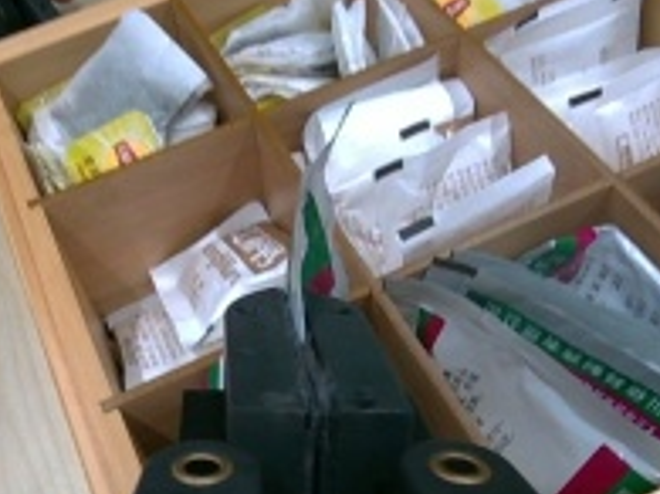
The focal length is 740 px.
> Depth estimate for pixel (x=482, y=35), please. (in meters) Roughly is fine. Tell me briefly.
It's roughly 0.24 m from the lens.
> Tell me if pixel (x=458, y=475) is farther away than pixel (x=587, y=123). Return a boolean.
False
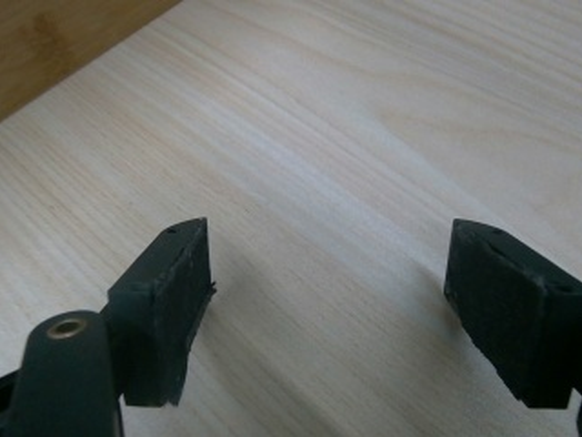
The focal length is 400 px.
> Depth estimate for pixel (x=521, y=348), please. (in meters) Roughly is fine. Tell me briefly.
It's roughly 0.07 m from the lens.
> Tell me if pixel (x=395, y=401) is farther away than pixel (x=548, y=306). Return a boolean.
True
